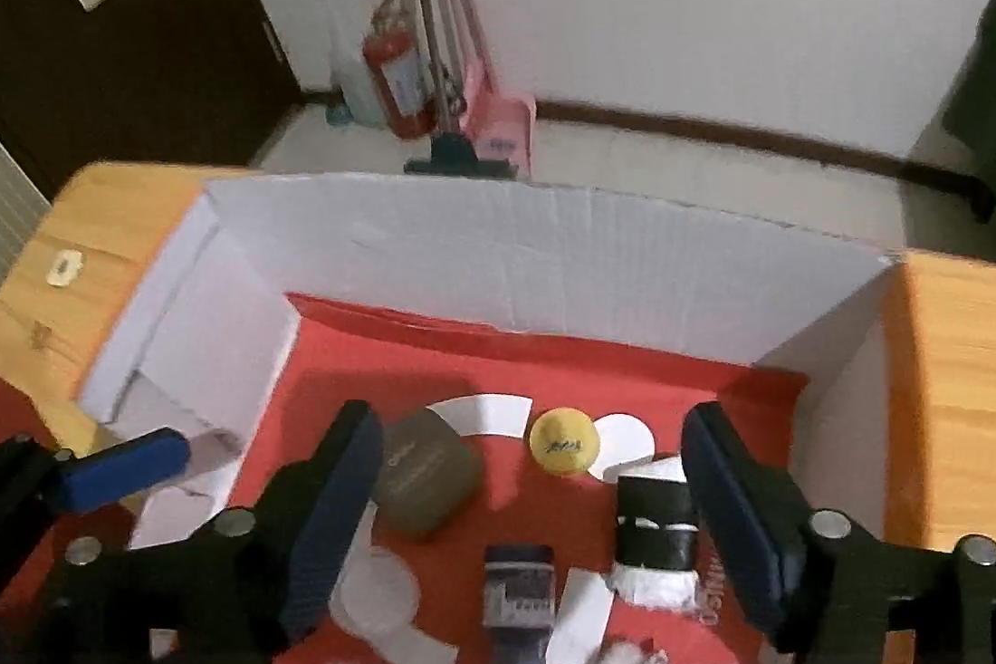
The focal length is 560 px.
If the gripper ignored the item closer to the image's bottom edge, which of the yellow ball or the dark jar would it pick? the yellow ball
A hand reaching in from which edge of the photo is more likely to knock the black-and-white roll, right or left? right
